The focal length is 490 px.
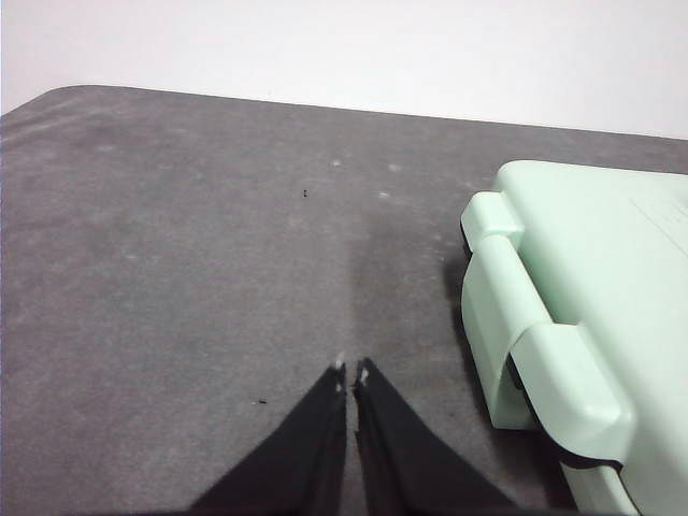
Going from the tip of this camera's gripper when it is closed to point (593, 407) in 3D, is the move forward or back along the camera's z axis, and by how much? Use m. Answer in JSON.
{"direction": "forward", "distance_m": 0.047}

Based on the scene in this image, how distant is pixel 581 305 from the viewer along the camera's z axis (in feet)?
0.696

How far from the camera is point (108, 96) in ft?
2.098

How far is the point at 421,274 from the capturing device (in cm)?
36.7

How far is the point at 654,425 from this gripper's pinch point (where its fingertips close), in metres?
0.110

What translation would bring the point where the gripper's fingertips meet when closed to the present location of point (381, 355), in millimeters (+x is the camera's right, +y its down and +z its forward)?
(16, 28, 169)

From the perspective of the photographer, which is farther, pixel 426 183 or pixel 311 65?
pixel 311 65

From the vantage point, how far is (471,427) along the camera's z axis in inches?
10.01

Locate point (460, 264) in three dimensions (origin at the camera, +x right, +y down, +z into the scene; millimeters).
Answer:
(85, 5, 383)

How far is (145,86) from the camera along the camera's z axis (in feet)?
2.190

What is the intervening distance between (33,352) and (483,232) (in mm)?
257

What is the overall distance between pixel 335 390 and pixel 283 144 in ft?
1.601

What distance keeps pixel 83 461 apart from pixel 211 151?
0.364m

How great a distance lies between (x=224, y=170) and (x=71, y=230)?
0.157 metres

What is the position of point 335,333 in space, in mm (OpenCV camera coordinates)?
(-10, 47, 304)

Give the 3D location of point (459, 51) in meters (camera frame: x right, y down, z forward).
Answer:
(0.144, -0.278, 0.656)

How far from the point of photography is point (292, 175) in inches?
19.26

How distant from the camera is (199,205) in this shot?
16.51 inches

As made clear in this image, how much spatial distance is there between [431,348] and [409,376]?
29mm

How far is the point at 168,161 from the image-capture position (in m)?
0.486

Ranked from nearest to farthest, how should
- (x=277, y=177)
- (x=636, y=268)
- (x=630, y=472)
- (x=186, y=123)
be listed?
(x=630, y=472)
(x=636, y=268)
(x=277, y=177)
(x=186, y=123)

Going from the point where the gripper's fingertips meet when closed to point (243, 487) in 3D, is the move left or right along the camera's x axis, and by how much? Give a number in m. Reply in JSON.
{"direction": "left", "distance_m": 0.017}

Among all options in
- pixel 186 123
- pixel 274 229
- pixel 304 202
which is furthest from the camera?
pixel 186 123

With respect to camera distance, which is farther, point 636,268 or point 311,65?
point 311,65

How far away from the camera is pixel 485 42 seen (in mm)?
652

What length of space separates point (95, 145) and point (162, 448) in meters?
0.380

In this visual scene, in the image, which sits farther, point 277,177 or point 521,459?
point 277,177
